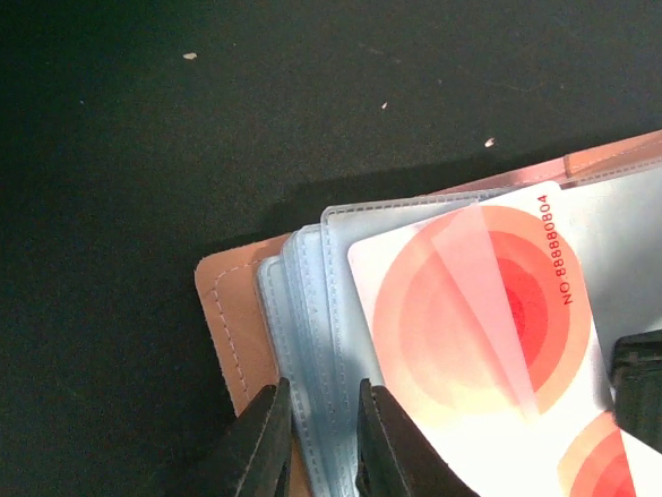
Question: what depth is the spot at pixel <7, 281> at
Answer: 84 millimeters

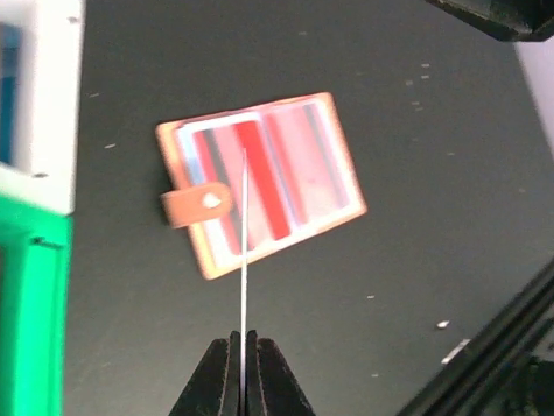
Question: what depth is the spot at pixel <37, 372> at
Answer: 192 millimeters

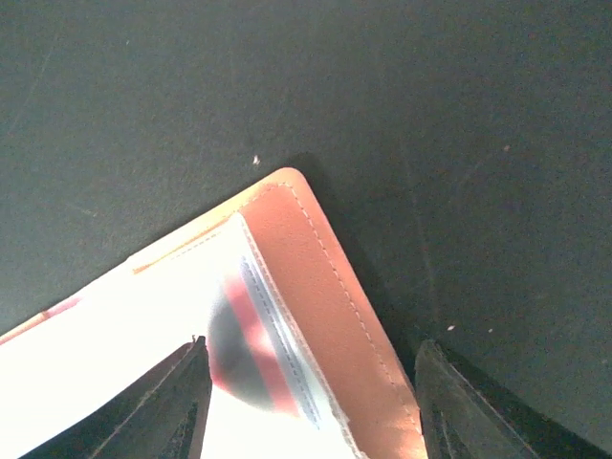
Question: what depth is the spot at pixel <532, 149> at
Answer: 92 millimeters

